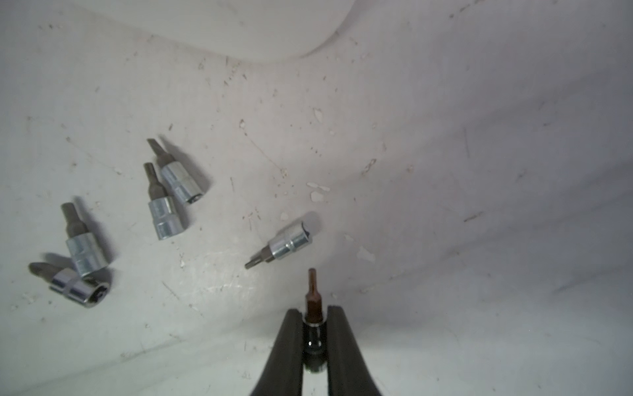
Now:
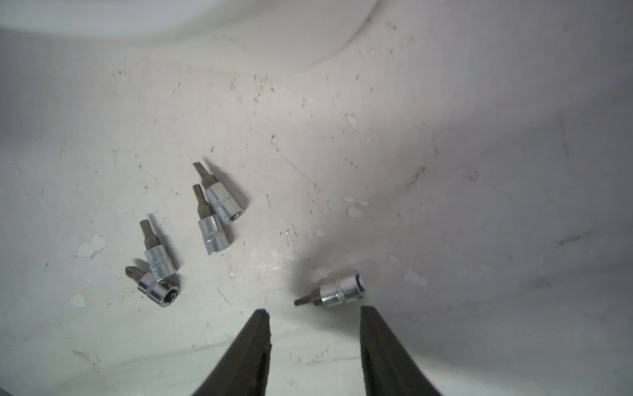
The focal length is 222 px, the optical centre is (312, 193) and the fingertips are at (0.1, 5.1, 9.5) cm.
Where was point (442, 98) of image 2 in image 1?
[390, 105]
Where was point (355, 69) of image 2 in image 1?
[323, 70]
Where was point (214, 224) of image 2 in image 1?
[168, 206]
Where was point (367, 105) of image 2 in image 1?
[332, 102]
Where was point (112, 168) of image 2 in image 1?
[22, 139]
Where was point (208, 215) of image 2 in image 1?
[161, 197]
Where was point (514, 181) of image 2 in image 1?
[437, 174]
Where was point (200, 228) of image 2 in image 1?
[150, 210]
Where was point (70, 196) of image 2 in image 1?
out of view
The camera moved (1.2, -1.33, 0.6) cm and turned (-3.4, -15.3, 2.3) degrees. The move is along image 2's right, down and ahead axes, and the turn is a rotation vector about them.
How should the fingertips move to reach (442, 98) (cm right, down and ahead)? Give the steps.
In image 1: (390, 105)
Lens distortion: small
Corrected for the turn = (390, 105) rotated by (3.4, 15.3, -2.3) degrees = (464, 70)
Parallax in y = 70 − 98 = -28 px
Pixels from centre = 70 − 193 = -123 px
Depth = (focal length × move down − pixels from centre × move ahead) ÷ parallax = (222 × (-1.33) − (-123) × 0.6) ÷ (-28) = (-295.26 − (-73.8)) ÷ (-28) = -221.46 ÷ (-28) = 7.9 cm
Right of the camera ≈ 4.6 cm
Down from the camera ≈ -3.2 cm
From the fingertips = (right, down, depth) − fingertips = (4.6, -3.2, 7.9) − (0.1, 5.1, 9.5) = (4.5, -8.3, -1.6) cm
Would closing now pinch that exact spot? no
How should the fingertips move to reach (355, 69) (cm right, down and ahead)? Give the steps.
In image 1: (323, 70)
Lens distortion: small
Corrected for the turn = (323, 70) rotated by (3.4, 15.3, -2.3) degrees = (380, 44)
Parallax in x = 380 − 355 = 25 px
Pixels from centre = 380 − 312 = 68 px
Depth = (focal length × move right − pixels from centre × move ahead) ÷ parallax = (222 × 1.2 − 68 × 0.6) ÷ 25 = (266.4 − 40.8) ÷ 25 = 225.6 ÷ 25 = 9.0 cm
Right of the camera ≈ 1.8 cm
Down from the camera ≈ -4.7 cm
From the fingertips = (right, down, depth) − fingertips = (1.8, -4.7, 9.0) − (0.1, 5.1, 9.5) = (1.7, -9.8, -0.5) cm
Would closing now pinch that exact spot? no
